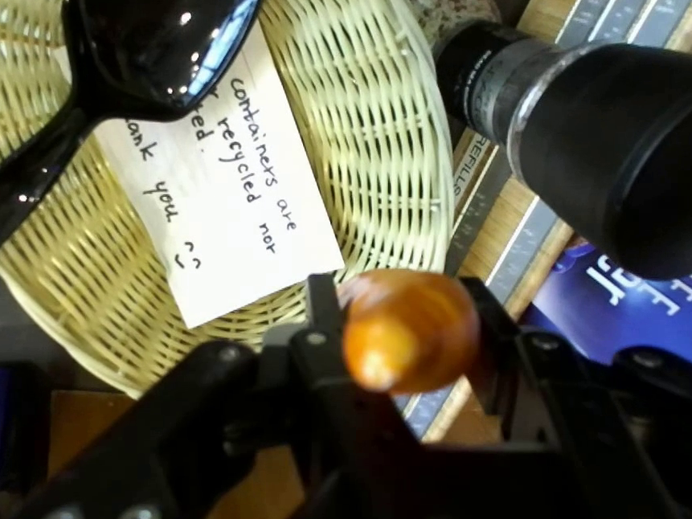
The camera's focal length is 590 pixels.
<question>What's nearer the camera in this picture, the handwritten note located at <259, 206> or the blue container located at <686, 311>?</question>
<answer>the blue container</answer>
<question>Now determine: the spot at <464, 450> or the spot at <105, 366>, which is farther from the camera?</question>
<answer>the spot at <105, 366></answer>
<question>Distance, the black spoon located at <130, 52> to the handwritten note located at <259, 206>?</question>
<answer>88 millimetres</answer>
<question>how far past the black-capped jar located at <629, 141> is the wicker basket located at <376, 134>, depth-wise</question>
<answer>92 millimetres</answer>
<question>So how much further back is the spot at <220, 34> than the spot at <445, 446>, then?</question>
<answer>111 millimetres</answer>
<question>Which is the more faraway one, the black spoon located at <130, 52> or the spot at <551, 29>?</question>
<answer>the spot at <551, 29></answer>
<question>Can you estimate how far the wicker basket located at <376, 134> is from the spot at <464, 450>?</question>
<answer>166 millimetres</answer>
